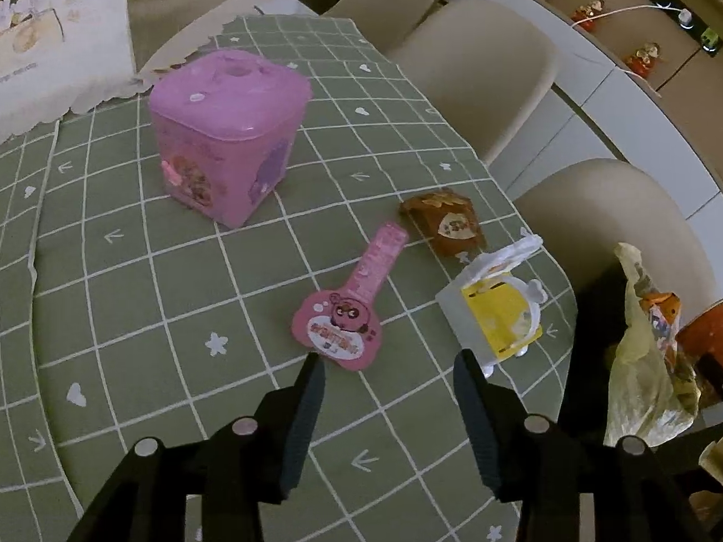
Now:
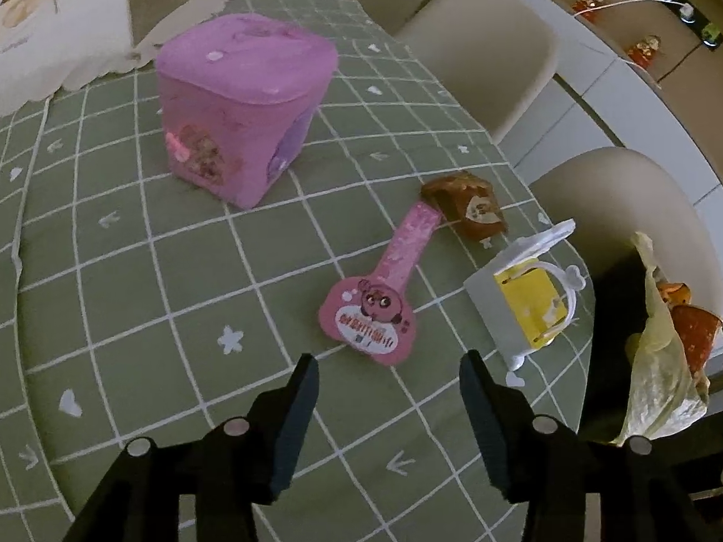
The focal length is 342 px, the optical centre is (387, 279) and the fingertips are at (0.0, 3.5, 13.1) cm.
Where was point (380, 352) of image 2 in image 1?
[346, 359]
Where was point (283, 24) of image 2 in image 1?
[265, 57]
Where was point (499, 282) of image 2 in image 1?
[466, 296]
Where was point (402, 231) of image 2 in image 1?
[372, 249]
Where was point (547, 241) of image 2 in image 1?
[510, 256]
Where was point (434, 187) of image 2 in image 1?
[410, 205]
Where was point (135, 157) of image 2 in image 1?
[137, 179]
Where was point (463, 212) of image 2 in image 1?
[435, 229]
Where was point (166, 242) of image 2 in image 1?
[164, 257]
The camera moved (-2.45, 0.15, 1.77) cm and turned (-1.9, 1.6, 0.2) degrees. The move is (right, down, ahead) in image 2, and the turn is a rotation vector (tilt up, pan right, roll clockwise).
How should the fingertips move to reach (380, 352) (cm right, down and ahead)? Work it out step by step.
Match in image 1: (346, 359)
Lens distortion: small
With the camera's turn undone = (346, 359) rotated by (1.9, -1.6, -0.2) degrees = (337, 348)
Shift in x = 337 − 380 = -43 px
Pixels from centre = 337 − 387 = -50 px
Depth = (focal length × move right − pixels from centre × move ahead) / shift = (342 × (-2.45) − (-50) × 1.77) / (-43) = (-837.9 − (-88.5)) / (-43) = -749.4 / (-43) = 17.4 cm
Right of the camera = (x − centre x) × depth / focal length = (380 − 387) × 17.4 / 342 = -0.4 cm
Down from the camera = (y − centre y) × depth / focal length = (352 − 279) × 17.4 / 342 = 3.7 cm
From the fingertips = (right, down, depth) − fingertips = (-0.4, 3.7, 17.4) − (0.0, 3.5, 13.1) = (-0.4, 0.2, 4.3) cm
Is that point where the fingertips would close? no
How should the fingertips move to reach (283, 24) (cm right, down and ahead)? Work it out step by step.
Match in image 1: (265, 57)
Lens distortion: too large to triangulate
Depth by eye ≈ 14.3 cm
Right of the camera ≈ -5.7 cm
Down from the camera ≈ -14.1 cm
From the fingertips = (right, down, depth) − fingertips = (-5.7, -14.1, 14.3) − (0.0, 3.5, 13.1) = (-5.7, -17.6, 1.2) cm
Is that point where the fingertips would close? no
